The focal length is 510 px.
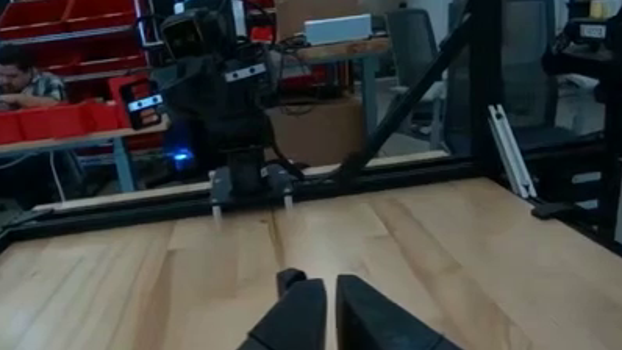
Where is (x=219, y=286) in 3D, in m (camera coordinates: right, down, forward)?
(-0.098, 0.120, 0.532)

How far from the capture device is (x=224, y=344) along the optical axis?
427 mm

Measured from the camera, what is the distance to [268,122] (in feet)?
2.412

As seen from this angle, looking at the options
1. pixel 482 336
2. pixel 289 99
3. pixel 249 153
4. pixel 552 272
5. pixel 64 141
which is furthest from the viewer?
pixel 289 99

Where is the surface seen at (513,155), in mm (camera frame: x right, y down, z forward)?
(284, -26, 726)

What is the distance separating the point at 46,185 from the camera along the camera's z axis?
2.366m

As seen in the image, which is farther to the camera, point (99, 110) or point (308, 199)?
point (99, 110)

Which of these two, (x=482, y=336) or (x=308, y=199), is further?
(x=308, y=199)

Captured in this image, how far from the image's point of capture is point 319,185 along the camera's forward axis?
776mm

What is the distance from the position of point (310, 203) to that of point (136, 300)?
1.024ft

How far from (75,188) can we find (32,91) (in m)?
0.482

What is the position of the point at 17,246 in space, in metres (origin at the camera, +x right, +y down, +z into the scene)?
(-0.432, 0.104, 0.720)

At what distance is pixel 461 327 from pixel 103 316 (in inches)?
13.53

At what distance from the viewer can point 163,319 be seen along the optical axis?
478 millimetres

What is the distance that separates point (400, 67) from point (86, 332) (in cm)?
252.5

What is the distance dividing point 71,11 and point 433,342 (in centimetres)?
420.7

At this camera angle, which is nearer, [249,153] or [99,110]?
[249,153]

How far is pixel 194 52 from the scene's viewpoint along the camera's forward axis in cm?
59.2

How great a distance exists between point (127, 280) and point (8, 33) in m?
3.812

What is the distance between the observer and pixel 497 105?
76.4 cm

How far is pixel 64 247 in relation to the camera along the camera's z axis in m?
0.692

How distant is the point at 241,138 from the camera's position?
0.727 m

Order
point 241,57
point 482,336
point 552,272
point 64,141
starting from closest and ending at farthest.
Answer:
point 482,336 → point 552,272 → point 241,57 → point 64,141
